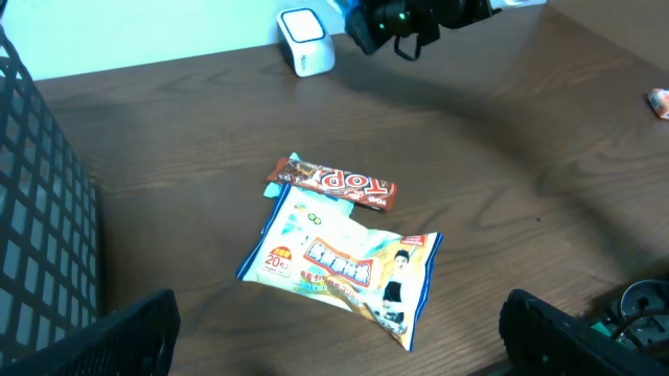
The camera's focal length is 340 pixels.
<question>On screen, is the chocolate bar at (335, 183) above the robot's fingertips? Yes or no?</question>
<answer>Yes.</answer>
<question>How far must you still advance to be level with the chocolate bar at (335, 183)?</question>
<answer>Approximately 365 millimeters.</answer>
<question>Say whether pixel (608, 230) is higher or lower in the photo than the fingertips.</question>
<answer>Higher.</answer>
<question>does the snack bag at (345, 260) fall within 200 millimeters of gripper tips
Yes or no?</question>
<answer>no</answer>
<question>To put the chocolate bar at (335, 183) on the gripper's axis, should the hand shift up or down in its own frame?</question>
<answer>Down.</answer>
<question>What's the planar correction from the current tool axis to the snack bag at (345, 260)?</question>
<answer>Right by 10 millimeters, down by 183 millimeters.</answer>
